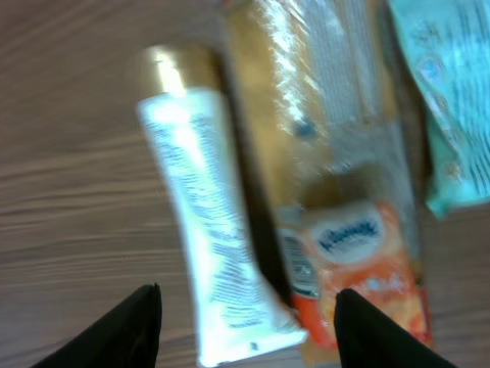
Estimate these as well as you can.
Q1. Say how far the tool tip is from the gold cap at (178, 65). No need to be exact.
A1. 13 centimetres

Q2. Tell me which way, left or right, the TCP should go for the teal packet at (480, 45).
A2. right

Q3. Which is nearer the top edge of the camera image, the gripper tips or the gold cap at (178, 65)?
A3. the gold cap at (178, 65)

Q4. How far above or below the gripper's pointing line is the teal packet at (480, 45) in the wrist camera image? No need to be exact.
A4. 7 centimetres up

